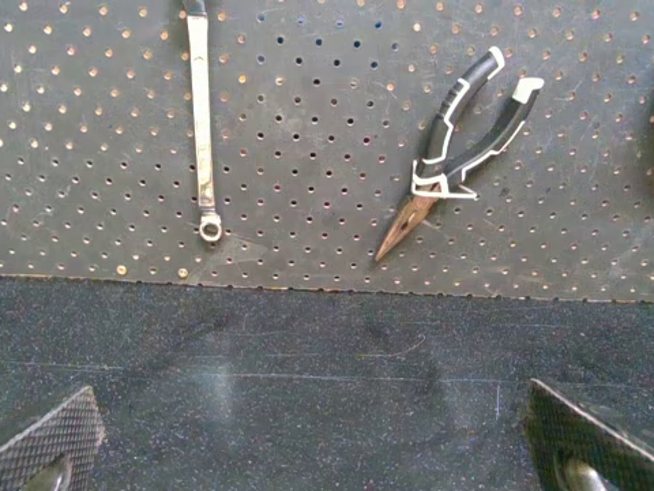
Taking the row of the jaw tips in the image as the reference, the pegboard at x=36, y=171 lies above it.
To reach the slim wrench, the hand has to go left.
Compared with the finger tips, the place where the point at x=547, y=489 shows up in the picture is lower.
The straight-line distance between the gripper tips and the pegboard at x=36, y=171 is 0.332 m.
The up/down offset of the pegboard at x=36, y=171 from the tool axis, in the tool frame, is 0.025 m down.
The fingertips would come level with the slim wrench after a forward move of 0.248 m.
